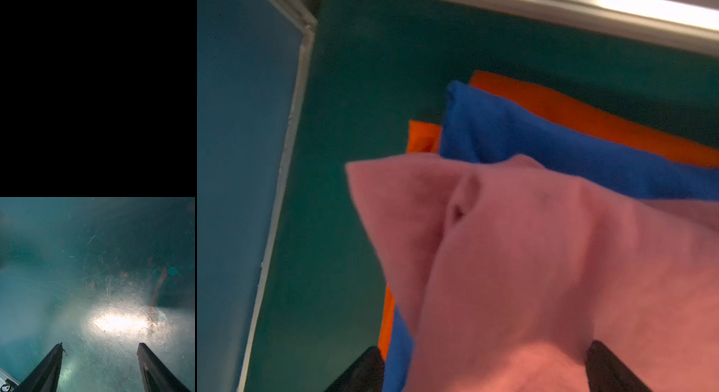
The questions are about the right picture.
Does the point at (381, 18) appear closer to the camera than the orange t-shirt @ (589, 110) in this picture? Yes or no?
no
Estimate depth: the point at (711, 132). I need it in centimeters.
14.9
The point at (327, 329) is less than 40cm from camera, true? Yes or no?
yes
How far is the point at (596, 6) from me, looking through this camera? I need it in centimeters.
15.3
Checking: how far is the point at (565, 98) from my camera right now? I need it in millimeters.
161
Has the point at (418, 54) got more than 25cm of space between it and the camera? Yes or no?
no
